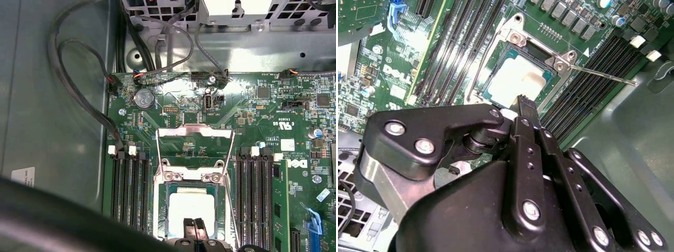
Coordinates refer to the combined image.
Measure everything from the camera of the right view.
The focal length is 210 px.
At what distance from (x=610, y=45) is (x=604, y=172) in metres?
0.109

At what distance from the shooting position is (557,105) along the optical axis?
0.665 feet

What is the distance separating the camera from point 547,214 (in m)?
0.075

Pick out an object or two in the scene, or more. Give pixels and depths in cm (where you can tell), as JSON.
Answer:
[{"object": "silvery cpu cover", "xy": [518, 39], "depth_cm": 16.9}, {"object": "thin locking lever rod", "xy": [605, 75]}]

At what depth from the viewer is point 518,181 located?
0.073m

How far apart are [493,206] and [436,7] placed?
15.9 centimetres

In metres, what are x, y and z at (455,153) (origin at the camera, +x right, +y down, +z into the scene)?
(-0.026, 0.015, 0.106)

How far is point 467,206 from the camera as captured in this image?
2.43 inches

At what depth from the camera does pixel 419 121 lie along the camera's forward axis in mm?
81

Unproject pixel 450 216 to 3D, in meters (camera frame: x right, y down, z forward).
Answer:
(-0.015, 0.025, 0.056)

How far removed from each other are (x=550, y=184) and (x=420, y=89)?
15.4 centimetres

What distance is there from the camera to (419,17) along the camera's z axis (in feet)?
0.543

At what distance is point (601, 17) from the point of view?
0.164m

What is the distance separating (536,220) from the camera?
62mm

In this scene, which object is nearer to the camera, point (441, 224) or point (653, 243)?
point (441, 224)

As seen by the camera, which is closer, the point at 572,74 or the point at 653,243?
the point at 653,243

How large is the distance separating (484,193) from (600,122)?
0.579ft
